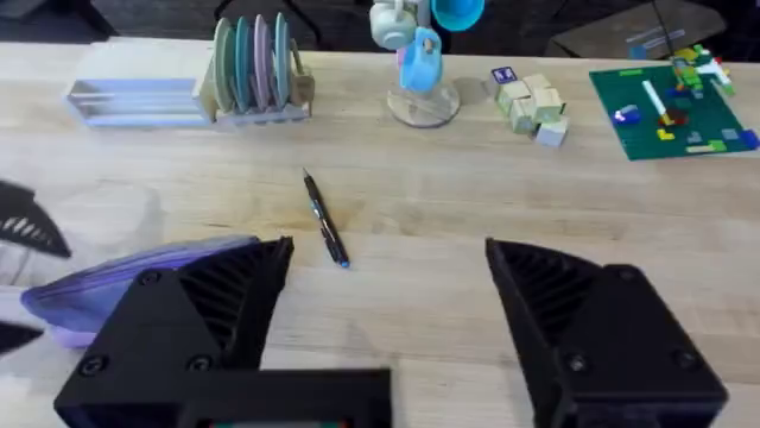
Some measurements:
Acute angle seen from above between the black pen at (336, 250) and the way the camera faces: 20 deg
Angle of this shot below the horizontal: 59 deg
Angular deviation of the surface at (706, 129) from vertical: 89 deg
